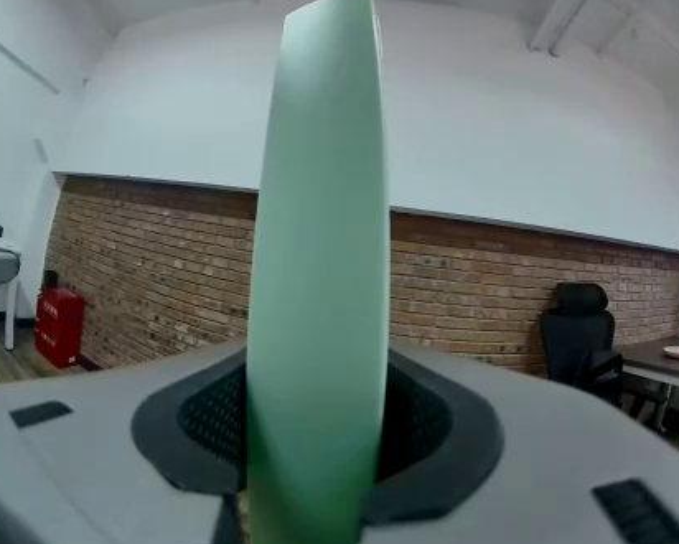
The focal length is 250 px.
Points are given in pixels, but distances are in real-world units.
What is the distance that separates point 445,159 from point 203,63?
1.617m

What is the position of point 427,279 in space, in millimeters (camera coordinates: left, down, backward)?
(-438, 45, -1231)

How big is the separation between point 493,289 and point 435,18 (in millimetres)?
1730

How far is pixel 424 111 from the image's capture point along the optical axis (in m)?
1.082

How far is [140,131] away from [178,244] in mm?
807

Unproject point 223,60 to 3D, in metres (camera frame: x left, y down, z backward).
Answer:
(0.732, -1.307, -1.109)

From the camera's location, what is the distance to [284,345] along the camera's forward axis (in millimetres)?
89

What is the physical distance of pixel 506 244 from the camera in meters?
1.215

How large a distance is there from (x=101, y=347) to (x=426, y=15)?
3.149 m

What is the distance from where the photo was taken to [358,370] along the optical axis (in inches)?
3.29

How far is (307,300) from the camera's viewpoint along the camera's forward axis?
0.088 meters

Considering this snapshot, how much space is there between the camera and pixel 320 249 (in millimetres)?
88

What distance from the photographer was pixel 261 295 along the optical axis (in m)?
0.093

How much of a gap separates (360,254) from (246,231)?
130.1 centimetres

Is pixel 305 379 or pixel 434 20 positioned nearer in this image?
pixel 305 379

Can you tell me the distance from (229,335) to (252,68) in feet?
5.058

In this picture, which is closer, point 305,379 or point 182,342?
point 305,379

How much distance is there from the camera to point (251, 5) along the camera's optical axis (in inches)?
43.49

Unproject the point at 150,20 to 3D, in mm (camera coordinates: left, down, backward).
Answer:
(1704, -2167, -1144)

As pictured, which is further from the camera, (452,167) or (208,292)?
(208,292)

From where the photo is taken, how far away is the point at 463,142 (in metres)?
1.078
